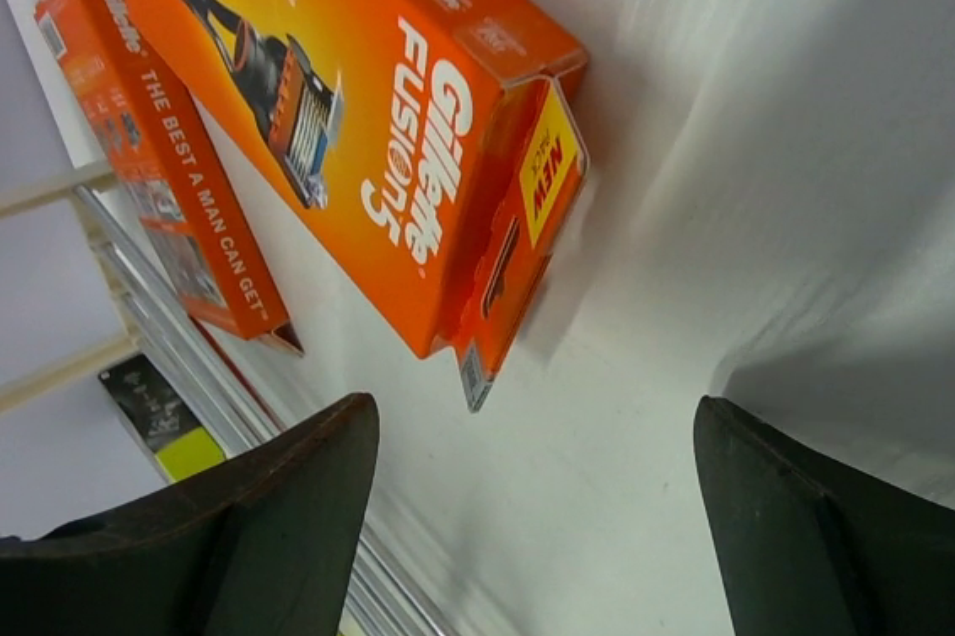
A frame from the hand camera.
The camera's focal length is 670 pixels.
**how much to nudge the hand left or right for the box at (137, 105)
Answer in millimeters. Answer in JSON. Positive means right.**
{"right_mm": -171}

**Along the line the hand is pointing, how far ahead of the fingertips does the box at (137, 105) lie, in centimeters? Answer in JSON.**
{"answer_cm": 17.2}

